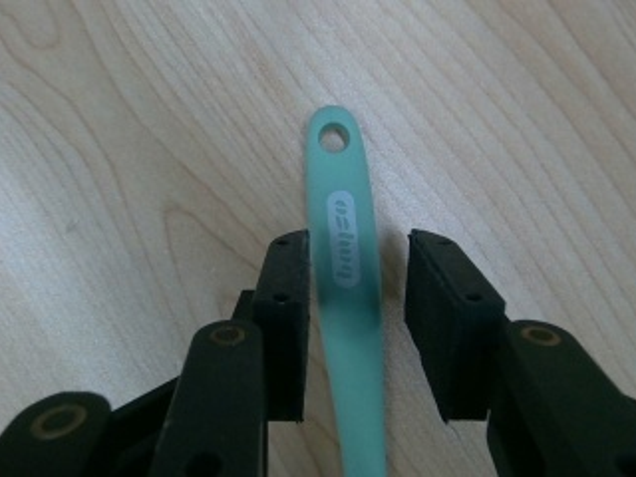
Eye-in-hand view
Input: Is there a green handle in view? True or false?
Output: True
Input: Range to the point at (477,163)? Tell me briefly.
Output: The point at (477,163) sits about 11.9cm away.
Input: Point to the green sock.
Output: I can't tell, because I don't see any green sock.
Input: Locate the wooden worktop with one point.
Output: (82,150)
